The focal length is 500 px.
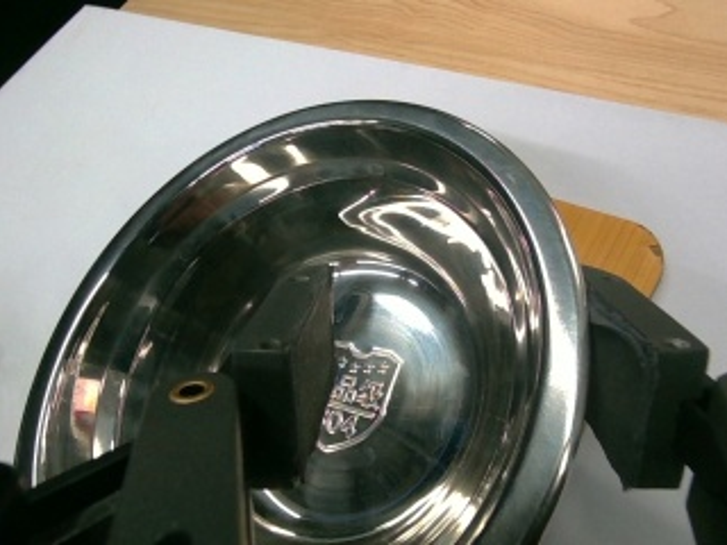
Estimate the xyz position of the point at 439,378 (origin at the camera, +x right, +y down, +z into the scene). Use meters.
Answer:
(0.019, 0.026, 0.121)

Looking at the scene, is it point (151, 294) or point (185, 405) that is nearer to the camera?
point (185, 405)

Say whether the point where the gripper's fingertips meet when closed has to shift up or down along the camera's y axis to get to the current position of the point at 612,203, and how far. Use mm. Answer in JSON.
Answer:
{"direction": "up", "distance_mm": 28}

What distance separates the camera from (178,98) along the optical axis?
0.929 ft

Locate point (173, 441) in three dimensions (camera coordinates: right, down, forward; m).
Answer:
(-0.023, 0.021, 0.063)

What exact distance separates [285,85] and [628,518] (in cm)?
22.6

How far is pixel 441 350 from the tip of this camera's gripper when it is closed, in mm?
19

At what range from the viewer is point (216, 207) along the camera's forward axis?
5.99 inches

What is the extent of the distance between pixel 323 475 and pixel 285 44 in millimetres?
226

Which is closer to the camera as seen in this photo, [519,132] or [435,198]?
[435,198]

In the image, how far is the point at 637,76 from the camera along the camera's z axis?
0.192 m

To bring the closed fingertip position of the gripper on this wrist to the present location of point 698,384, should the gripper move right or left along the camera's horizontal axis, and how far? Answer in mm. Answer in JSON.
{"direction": "right", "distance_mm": 28}

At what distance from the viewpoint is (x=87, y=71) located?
35.6 centimetres

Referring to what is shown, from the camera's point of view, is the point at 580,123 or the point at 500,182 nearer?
the point at 500,182

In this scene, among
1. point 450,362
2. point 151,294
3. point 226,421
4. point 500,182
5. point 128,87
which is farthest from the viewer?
point 128,87

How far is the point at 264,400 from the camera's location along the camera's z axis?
0.244 ft

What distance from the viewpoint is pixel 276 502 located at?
12.6 centimetres

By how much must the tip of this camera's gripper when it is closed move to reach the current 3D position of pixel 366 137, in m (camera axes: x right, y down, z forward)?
(-0.017, -0.041, 0.017)

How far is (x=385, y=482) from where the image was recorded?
115 millimetres

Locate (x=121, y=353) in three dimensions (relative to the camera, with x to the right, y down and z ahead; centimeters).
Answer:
(-6.5, 2.2, 14.0)

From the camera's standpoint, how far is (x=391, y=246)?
0.456 feet

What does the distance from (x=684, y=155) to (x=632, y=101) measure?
0.056 meters

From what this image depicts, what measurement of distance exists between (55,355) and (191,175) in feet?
0.196

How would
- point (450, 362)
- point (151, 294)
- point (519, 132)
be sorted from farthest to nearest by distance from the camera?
1. point (519, 132)
2. point (151, 294)
3. point (450, 362)

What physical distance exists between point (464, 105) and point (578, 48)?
0.069m

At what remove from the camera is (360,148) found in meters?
0.131
